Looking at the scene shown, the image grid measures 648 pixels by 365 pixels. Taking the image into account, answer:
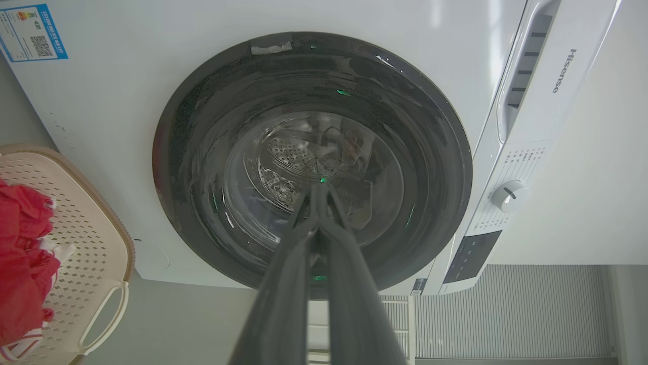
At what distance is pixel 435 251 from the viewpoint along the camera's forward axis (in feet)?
1.484

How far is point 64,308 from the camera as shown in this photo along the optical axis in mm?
388

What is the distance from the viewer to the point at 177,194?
410 millimetres

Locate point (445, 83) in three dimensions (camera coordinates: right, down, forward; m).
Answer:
(0.166, -0.122, 0.328)

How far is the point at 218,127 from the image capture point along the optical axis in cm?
35.5

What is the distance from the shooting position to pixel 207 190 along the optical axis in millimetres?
418

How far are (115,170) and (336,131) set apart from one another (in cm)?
40.3

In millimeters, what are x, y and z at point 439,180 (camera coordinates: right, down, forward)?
(182, 8, 380)

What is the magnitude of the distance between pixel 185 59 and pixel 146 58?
58 millimetres

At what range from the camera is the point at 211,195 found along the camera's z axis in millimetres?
426

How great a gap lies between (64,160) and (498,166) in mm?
671

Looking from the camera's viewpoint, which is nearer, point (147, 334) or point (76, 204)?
point (76, 204)

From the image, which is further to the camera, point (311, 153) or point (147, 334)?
point (147, 334)

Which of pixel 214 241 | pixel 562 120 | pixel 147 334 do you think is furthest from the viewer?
pixel 147 334

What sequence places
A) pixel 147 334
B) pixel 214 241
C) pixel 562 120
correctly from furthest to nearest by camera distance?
pixel 147 334 > pixel 214 241 > pixel 562 120

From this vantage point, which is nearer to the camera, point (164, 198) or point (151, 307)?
point (164, 198)

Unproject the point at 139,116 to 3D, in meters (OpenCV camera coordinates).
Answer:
(-0.282, -0.091, 0.376)

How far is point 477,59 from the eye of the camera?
31.2 cm

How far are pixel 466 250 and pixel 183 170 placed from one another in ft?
1.946

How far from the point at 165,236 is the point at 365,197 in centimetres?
43.0

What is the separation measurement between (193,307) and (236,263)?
56.7 cm

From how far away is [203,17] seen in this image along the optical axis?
29.9 centimetres

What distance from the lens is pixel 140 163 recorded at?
0.425 metres
